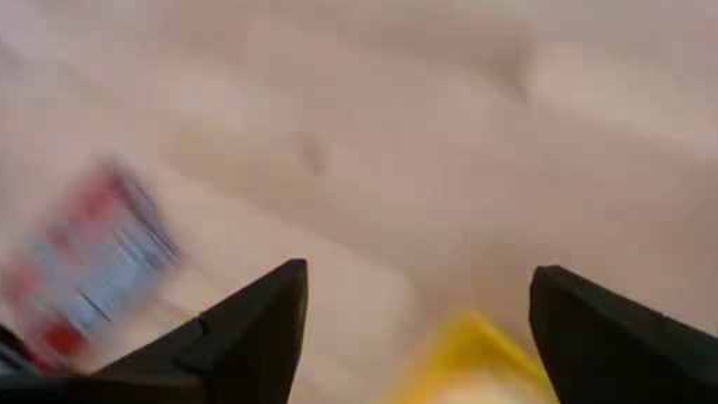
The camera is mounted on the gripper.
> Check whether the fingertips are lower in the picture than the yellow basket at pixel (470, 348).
no
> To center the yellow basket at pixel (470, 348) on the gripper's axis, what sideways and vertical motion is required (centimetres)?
4.8 to the right, 13.6 down
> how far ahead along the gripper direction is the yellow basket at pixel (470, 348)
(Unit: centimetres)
14.4
